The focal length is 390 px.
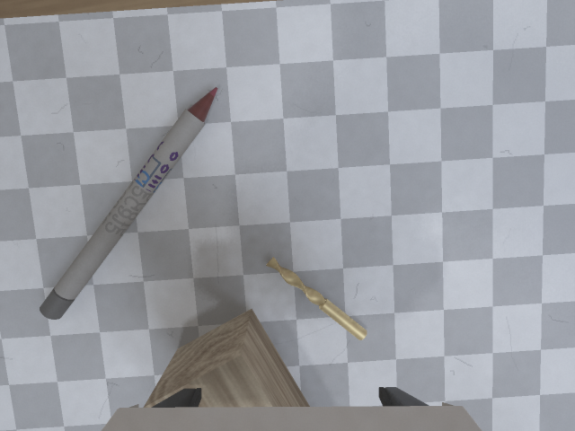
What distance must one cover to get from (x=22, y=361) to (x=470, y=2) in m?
0.299

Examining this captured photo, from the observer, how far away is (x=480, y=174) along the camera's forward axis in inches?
7.89

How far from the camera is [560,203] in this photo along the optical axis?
0.203 metres

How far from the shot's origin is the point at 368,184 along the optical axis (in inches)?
7.90

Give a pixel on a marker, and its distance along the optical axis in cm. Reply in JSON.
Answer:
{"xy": [128, 207], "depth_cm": 18.9}

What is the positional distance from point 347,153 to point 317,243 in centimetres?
5.0

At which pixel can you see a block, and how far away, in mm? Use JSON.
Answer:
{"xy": [231, 369], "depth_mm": 157}

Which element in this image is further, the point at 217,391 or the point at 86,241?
the point at 86,241

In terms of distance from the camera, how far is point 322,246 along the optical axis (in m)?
0.204

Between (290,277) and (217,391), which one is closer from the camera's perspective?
(217,391)

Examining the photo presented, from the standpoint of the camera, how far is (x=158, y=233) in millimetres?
203

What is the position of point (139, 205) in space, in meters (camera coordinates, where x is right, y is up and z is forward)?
(-0.073, 0.005, 0.191)

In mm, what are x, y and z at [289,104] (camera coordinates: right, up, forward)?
(1, 56, 195)

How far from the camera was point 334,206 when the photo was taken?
202 millimetres

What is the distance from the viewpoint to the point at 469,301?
20.9cm

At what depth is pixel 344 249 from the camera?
20.5cm

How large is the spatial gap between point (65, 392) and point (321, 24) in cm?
23.8
